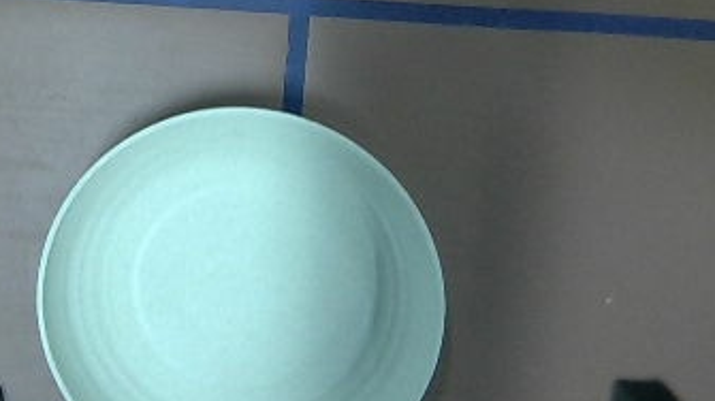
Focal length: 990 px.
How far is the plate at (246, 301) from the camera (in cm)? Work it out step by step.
Physical size: about 19.8 cm
Edges: (39, 302), (445, 302)
Size in the image = 445 - 39 = 406 px
Distance = focal length * physical size / size in the image = 990 * 19.8 / 406 = 48.3 cm
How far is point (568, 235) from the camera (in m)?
0.494
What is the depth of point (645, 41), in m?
0.479
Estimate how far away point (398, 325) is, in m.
0.492
